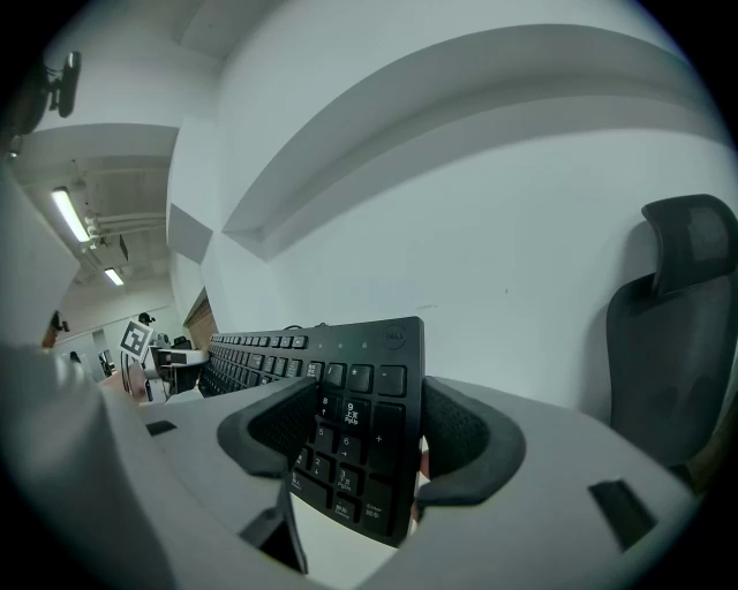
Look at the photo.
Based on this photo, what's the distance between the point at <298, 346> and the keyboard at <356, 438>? 3.0 in
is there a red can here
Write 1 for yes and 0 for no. 0
